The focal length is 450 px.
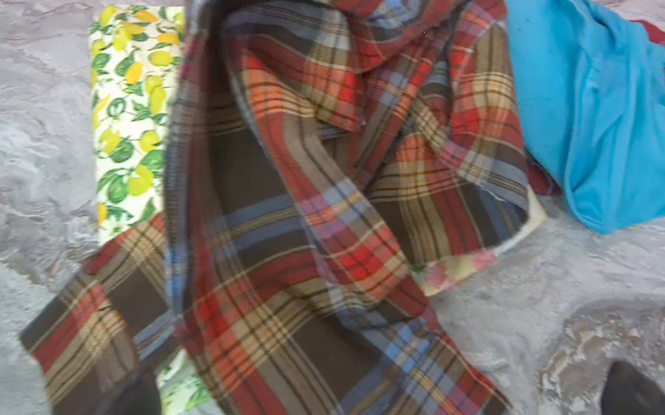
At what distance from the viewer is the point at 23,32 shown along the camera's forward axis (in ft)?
1.843

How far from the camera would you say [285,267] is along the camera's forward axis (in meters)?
0.278

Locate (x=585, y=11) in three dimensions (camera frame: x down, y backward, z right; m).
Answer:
(-0.137, -0.302, 0.190)

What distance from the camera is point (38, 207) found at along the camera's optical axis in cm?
40.6

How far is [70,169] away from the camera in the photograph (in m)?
0.424

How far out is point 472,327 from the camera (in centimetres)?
29.1

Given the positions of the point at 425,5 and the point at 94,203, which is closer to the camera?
the point at 425,5

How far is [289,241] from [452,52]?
15.0cm

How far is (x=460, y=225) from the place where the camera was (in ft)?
0.901

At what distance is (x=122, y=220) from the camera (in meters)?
0.370

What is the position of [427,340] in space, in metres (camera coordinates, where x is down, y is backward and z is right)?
(0.071, -0.273, 0.057)

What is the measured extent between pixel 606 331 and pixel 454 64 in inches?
7.11

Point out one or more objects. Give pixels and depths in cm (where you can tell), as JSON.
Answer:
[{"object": "plaid shirt", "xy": [323, 130]}, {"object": "turquoise cloth", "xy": [620, 110], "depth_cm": 28.7}]

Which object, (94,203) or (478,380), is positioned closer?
(478,380)

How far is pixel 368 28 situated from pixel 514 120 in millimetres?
97

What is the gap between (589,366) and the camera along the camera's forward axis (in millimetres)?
267

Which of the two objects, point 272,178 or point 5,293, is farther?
point 5,293

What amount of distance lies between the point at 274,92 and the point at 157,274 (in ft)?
0.538
